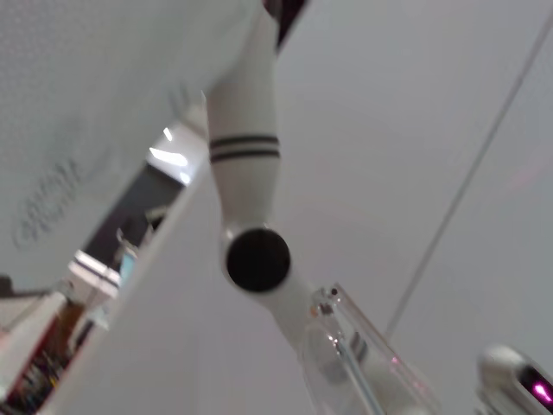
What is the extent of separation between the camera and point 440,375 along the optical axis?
78.1 centimetres

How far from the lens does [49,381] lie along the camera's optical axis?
1246mm

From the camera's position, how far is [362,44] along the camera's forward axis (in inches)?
32.39

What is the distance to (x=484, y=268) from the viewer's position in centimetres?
80.9

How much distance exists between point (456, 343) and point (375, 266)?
0.17 meters

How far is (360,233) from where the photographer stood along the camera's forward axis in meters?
0.80

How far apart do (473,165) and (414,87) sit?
0.499 feet

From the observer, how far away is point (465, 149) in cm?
82.3

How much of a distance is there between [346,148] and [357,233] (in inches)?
5.21

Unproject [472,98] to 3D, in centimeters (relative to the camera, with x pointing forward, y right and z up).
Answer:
(82.6, 29.7, 17.4)

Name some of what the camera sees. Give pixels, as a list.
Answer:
- clear glasses [346,347]
- white arm link [246,147]

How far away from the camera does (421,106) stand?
0.82m

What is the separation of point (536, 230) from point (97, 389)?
0.70m

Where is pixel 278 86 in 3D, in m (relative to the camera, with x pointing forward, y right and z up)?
(0.811, -0.006, 0.189)

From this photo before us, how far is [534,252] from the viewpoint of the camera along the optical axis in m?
0.82
